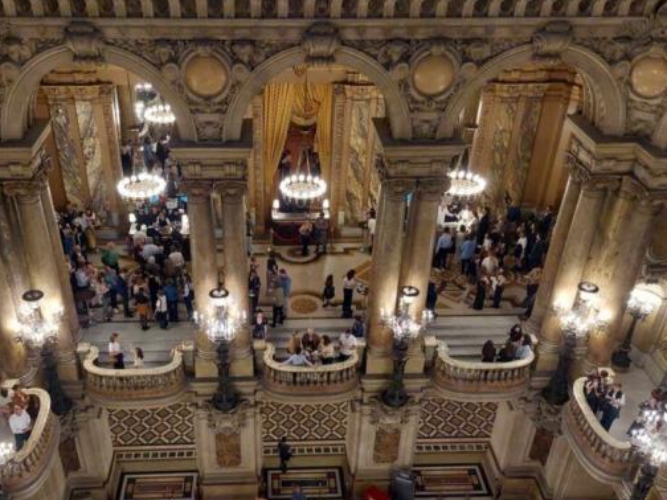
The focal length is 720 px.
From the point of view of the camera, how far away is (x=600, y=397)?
12060 mm

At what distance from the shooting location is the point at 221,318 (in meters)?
11.7

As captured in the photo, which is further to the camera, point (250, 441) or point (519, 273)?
point (519, 273)

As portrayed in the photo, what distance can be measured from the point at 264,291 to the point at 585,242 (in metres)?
6.80

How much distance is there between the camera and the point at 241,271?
11822 millimetres

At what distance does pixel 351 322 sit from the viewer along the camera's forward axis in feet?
48.8

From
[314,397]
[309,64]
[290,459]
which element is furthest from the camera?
[290,459]

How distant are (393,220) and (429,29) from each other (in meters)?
2.94

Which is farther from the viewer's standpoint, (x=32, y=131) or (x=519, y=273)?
(x=519, y=273)

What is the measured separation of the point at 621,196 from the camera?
1150 cm

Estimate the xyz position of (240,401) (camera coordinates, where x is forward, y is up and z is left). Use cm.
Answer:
(1277, -273, 168)

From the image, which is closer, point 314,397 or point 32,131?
point 32,131

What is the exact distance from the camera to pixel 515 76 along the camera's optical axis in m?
16.5

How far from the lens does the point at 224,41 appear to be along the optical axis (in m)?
9.99

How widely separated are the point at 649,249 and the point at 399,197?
5.01 m

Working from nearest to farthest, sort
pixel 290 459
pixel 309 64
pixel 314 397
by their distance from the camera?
1. pixel 309 64
2. pixel 314 397
3. pixel 290 459

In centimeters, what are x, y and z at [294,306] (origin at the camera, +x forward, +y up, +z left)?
(1537, -121, 84)

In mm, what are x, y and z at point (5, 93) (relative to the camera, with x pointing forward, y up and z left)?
(9989, 2233, 4659)

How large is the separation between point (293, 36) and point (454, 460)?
954 centimetres

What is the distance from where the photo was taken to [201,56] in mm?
10000

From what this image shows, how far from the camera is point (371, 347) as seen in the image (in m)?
12.7

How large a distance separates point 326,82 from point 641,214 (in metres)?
8.11

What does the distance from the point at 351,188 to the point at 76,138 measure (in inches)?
264
